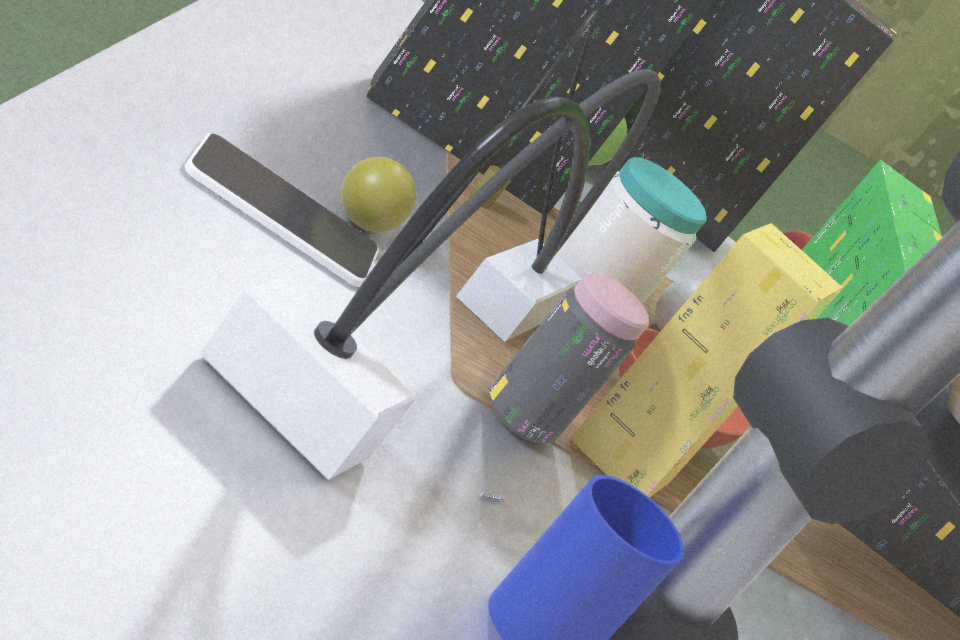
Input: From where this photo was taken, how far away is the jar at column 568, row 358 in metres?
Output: 1.26 m
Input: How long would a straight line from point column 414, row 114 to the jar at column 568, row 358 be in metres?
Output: 0.43 m
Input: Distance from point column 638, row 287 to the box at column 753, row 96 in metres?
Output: 0.40 m
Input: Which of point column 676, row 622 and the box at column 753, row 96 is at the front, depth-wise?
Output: Point column 676, row 622
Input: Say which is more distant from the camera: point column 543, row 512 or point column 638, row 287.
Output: Point column 638, row 287
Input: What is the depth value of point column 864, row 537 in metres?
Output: 1.52 m
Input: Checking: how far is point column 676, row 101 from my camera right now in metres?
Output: 1.83 m
